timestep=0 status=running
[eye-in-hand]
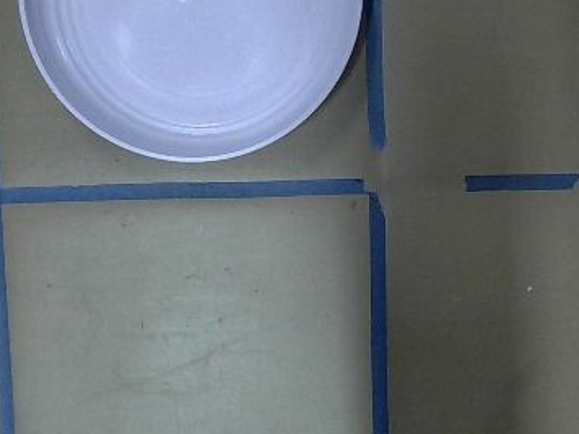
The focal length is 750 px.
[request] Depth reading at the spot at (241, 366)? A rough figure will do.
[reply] ~50cm
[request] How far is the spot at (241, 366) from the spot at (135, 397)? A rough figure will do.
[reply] ~7cm
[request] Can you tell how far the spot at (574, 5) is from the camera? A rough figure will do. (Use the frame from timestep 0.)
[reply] ~45cm
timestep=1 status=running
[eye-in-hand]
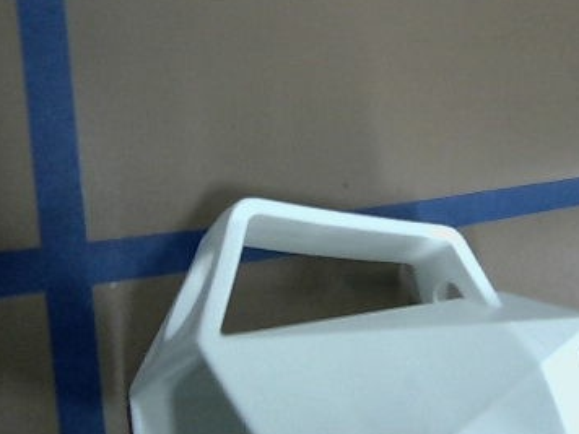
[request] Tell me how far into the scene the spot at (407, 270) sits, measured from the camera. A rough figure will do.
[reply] ~22cm
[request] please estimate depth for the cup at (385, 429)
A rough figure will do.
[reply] ~14cm
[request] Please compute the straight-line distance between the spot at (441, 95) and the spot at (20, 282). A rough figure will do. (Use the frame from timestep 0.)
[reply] ~29cm
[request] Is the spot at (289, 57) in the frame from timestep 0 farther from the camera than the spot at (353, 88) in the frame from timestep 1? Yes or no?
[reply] yes
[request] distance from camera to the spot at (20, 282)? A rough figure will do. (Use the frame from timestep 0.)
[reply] ~50cm
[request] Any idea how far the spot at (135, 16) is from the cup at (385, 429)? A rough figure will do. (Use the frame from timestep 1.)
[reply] ~11cm
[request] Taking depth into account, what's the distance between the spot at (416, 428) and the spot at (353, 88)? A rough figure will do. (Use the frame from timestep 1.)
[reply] ~10cm
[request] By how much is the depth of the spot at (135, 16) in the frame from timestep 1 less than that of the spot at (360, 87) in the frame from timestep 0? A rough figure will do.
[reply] 29cm
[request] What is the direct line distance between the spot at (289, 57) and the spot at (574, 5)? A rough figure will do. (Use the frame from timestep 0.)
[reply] ~18cm
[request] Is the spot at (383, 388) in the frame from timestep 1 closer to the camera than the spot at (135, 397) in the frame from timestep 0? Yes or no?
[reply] yes
